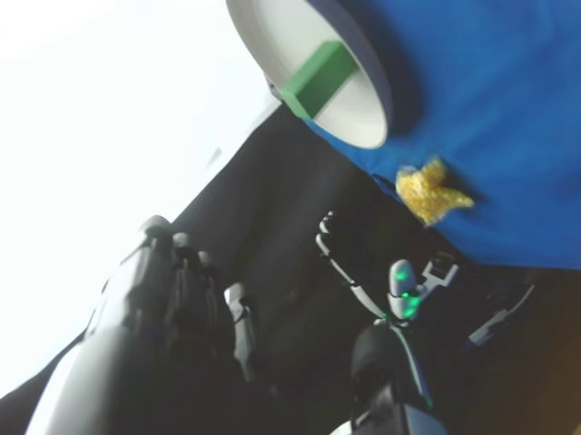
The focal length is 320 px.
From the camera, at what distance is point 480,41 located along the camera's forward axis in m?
0.125

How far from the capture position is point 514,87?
0.433 ft

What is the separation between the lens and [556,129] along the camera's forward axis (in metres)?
0.134

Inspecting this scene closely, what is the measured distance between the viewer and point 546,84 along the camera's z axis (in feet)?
0.394

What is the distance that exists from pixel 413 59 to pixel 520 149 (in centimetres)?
7.5

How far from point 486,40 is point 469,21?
0.010 metres

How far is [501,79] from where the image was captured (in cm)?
13.4

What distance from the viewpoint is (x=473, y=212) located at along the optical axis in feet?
0.919

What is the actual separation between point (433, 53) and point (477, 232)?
21.5 centimetres

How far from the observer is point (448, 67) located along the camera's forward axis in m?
0.151

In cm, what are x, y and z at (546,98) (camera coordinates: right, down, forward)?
(10.3, -6.2, 12.5)

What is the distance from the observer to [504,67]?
127 millimetres

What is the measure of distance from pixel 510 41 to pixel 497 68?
0.015 m

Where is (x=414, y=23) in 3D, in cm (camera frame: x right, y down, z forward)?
(5.4, -10.5, 14.1)

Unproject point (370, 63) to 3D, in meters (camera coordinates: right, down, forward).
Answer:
(0.042, -0.106, 0.177)

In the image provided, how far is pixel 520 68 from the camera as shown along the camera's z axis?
0.122 m
